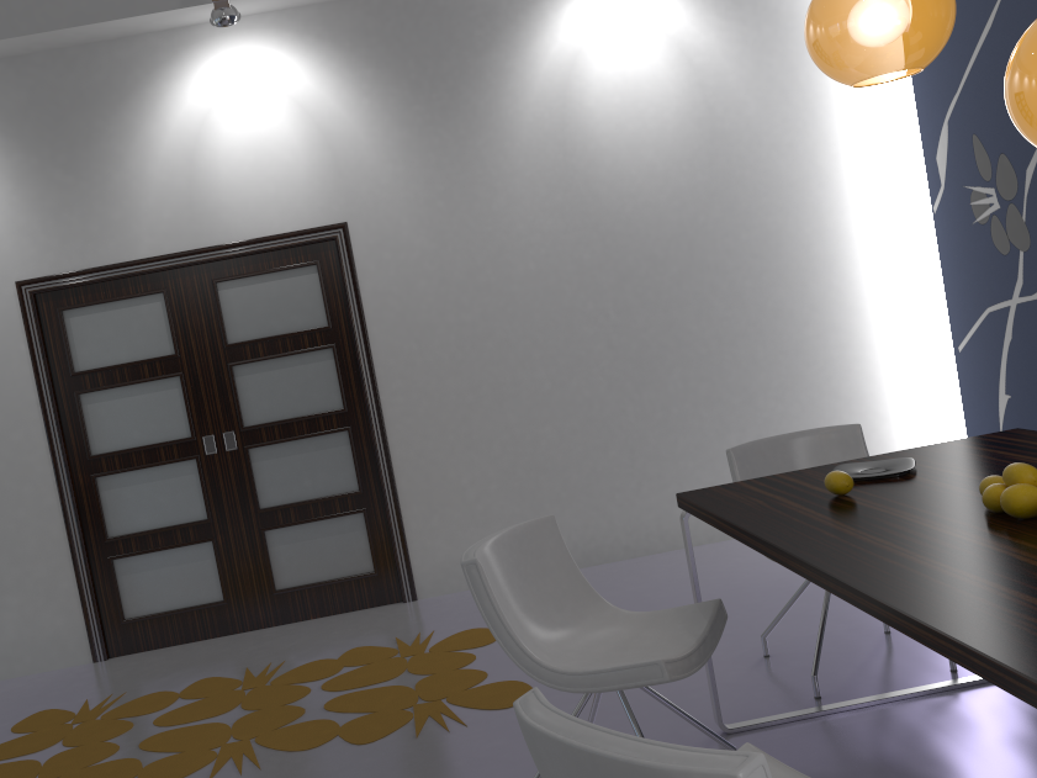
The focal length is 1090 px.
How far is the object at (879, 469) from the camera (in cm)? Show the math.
Opposite edges: (832, 470), (915, 461)
Real size ≈ 24.5 cm
Size in the image = √((915 - 832)² + (470 - 461)²) = 83 px
Depth = focal length × real size / size in the image = 1090 × 24.5 / 83 = 321.7 cm
